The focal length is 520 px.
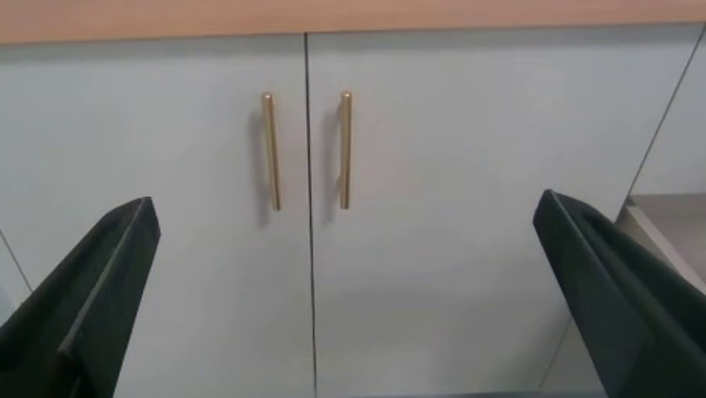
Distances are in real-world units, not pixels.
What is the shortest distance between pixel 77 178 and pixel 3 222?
12.4 cm

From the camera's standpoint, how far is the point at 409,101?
0.526 metres

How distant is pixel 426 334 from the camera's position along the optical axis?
76.5cm

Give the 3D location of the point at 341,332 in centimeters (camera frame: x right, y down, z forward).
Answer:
(-1.8, 20.0, 74.8)

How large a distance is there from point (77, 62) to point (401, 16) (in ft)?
0.999

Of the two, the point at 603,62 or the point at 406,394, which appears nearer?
the point at 603,62

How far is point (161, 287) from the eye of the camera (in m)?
0.655

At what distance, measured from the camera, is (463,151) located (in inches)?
22.40

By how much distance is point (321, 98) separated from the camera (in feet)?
1.691

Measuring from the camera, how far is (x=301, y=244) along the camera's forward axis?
24.91 inches

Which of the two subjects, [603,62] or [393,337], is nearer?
[603,62]

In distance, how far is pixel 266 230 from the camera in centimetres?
61.4

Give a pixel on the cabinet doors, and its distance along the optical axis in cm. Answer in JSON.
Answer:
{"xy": [305, 260], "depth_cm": 65.1}

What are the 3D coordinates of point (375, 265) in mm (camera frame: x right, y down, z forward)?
(27, 87, 664)

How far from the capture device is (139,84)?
0.487 m

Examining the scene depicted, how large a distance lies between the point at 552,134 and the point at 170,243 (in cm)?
45.6

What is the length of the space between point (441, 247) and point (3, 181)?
20.51 inches

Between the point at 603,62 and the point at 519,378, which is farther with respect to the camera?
the point at 519,378
